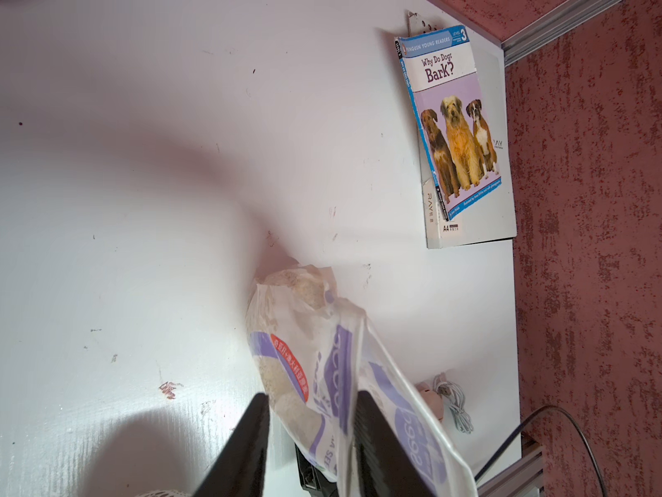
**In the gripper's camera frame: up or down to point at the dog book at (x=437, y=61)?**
Up.

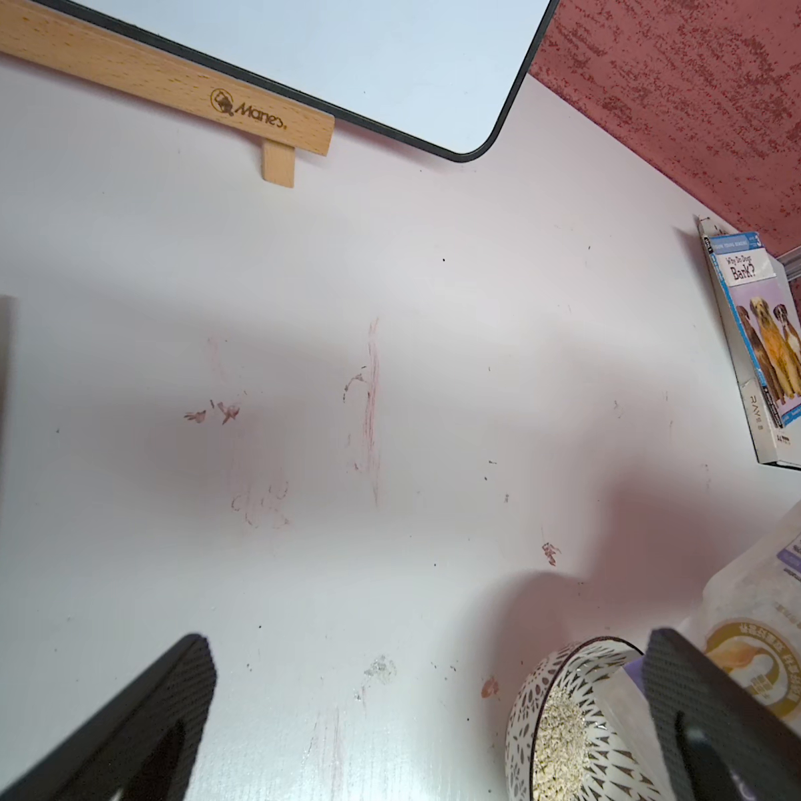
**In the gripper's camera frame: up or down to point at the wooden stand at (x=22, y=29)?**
Up.

